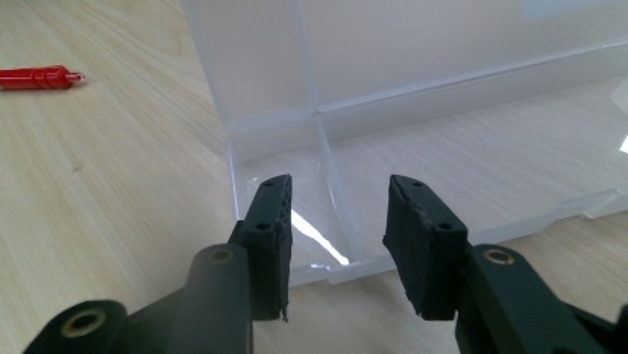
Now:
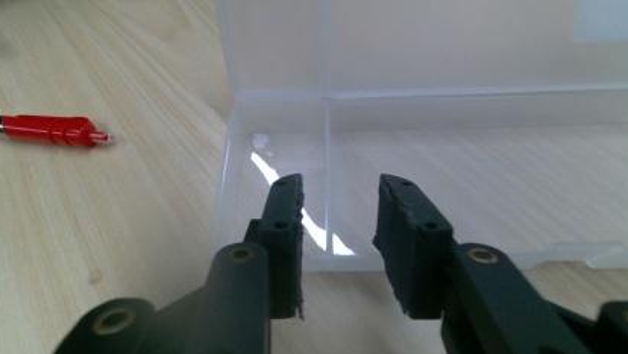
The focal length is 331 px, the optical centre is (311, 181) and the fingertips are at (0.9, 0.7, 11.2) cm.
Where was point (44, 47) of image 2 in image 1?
[22, 26]
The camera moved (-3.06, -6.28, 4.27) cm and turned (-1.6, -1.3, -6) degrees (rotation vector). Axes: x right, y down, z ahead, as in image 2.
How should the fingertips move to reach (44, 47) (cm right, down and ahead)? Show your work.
Match in image 1: (22, 26)
Lens distortion: small
With the camera's turn undone = (22, 26) rotated by (1.6, 1.3, 6) degrees = (49, -11)
Disparity in y = -11 − 47 = -58 px
Pixels from centre = -11 − 181 = -192 px
Depth = (focal length × move down − pixels from centre × move ahead) / disparity = (331 × (-6.28) − (-192) × 4.27) / (-58) = (-2078.68 − (-819.84)) / (-58) = -1258.84 / (-58) = 21.7 cm
Right of the camera ≈ -17.7 cm
Down from the camera ≈ -8.9 cm
From the fingertips = (right, down, depth) − fingertips = (-17.7, -8.9, 21.7) − (0.9, 0.7, 11.2) = (-18.6, -9.6, 10.5) cm
Between the fingers? no
